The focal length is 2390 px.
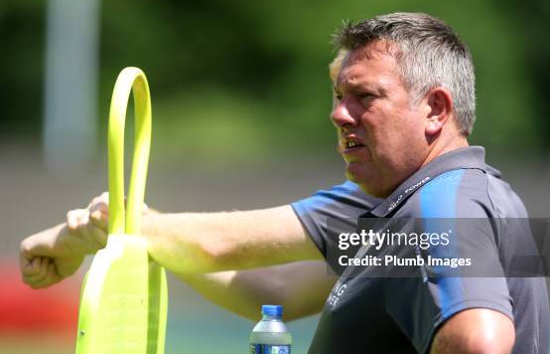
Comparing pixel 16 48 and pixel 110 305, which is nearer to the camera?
pixel 110 305

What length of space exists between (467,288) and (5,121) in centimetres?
5832

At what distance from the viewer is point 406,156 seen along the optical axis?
7036 mm

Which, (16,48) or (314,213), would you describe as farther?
(16,48)

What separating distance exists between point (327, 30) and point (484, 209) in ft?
180

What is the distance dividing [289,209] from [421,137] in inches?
51.6

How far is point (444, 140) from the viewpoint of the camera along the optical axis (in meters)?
7.09

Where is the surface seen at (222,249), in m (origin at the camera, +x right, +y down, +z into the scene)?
(-0.17, 0.23, 7.62)

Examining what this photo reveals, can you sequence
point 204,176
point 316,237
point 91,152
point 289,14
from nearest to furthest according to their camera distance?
point 316,237
point 204,176
point 91,152
point 289,14

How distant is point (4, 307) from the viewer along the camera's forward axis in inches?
1189

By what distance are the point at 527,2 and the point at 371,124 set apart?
5430cm

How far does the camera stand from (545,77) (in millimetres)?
59202

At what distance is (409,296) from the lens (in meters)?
6.24

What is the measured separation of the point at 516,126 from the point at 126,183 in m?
22.6

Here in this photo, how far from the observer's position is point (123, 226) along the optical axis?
6710mm

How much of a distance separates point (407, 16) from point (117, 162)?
1.17m

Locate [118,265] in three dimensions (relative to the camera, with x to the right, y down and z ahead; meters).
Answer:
(-0.43, 0.24, 6.51)

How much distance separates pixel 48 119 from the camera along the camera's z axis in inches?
2160

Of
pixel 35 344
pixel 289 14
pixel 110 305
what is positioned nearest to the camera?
pixel 110 305

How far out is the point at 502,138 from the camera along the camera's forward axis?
56196 millimetres

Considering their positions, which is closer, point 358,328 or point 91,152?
point 358,328

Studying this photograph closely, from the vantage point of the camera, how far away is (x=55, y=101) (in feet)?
181

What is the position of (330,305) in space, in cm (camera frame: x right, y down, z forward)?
(16, 37, 693)
